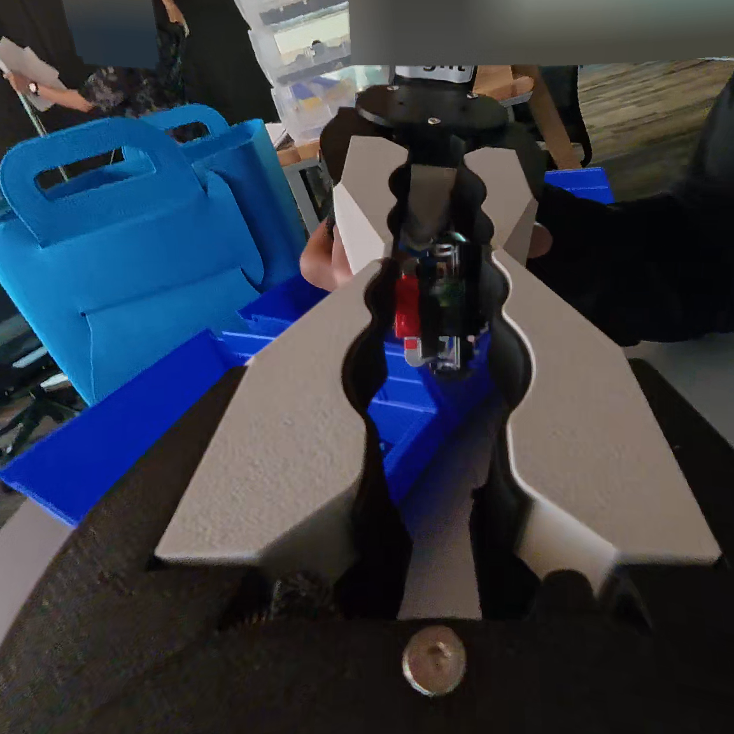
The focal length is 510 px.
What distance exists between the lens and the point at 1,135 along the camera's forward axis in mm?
3385

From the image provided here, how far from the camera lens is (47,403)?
2554 millimetres

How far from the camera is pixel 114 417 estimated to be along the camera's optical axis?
524 millimetres

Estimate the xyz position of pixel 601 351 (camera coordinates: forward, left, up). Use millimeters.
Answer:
(92, -45, 4)

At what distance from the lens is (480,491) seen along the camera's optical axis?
1.306 ft

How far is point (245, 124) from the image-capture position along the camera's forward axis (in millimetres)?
793

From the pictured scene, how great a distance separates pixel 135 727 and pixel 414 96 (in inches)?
9.77

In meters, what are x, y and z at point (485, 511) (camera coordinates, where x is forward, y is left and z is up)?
(0.382, -0.092, -0.103)

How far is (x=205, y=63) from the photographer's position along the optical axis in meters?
2.428

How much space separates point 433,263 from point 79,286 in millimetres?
594

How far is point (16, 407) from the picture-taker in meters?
3.151

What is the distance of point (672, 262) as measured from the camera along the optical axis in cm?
38.6

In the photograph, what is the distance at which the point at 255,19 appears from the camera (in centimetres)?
150.7

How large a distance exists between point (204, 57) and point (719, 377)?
272.3 cm

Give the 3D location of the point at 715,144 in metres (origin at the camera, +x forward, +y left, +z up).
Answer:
(0.366, -0.286, 0.183)
